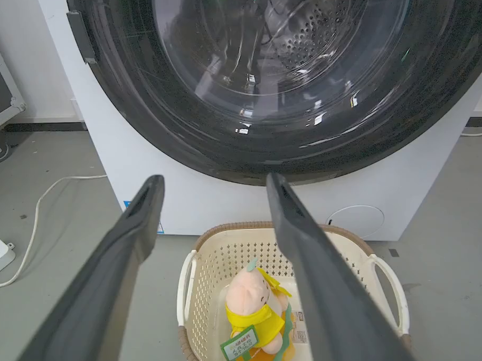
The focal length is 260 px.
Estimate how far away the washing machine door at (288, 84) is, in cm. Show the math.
True size ≈ 46.8 cm
Endpoints: (100, 84), (471, 84)
Size in the image = 471 − 100 = 371 px
Depth = focal length × true size / size in the image = 260 × 46.8 / 371 = 32.8 cm
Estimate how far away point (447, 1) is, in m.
0.255
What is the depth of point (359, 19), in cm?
33.6
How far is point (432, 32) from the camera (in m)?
0.276
